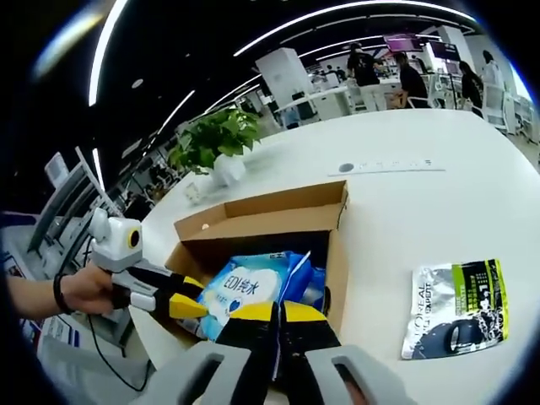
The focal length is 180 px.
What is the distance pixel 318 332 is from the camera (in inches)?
2.77

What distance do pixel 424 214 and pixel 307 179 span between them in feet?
0.98

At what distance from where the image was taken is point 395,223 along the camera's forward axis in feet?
0.77

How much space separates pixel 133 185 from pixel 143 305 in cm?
647.5

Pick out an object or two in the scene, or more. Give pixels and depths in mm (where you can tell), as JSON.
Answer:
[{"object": "potted plant", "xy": [215, 143], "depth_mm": 546}, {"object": "white round table", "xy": [405, 219], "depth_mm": 228}, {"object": "silver-and-green pouch", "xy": [460, 308]}]

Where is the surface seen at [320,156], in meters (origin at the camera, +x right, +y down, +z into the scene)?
(0.133, -0.191, 0.523)

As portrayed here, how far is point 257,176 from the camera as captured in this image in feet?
2.04

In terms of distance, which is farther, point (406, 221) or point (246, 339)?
point (406, 221)

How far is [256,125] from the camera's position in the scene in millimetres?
627

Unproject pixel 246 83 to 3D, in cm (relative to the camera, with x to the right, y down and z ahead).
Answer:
(-99.9, -440.5, 455.7)

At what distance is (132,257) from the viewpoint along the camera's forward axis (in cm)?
18.0

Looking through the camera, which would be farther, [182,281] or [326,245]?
[182,281]

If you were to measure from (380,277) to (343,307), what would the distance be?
6.4cm

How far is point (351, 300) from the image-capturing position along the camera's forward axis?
18.8cm

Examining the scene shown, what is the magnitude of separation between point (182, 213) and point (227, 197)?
11.41 inches

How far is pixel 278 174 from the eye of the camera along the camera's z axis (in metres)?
0.56

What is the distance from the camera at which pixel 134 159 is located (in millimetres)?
4418

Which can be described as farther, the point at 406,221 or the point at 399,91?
the point at 399,91
